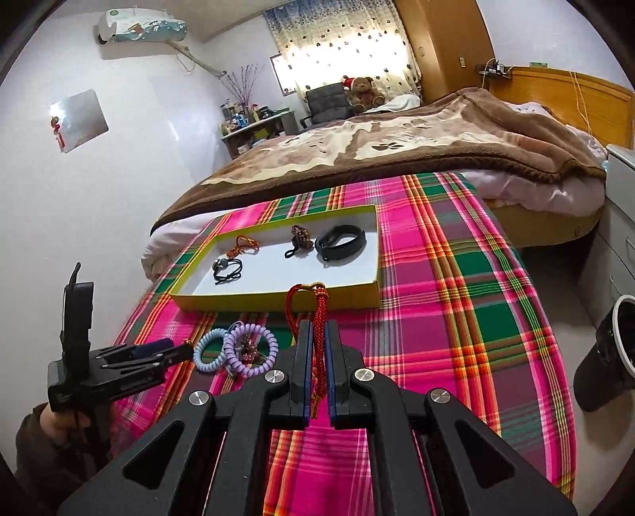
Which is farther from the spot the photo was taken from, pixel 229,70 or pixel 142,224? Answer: pixel 229,70
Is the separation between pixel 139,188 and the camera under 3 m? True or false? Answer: true
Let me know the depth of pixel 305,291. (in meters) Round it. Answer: 0.2
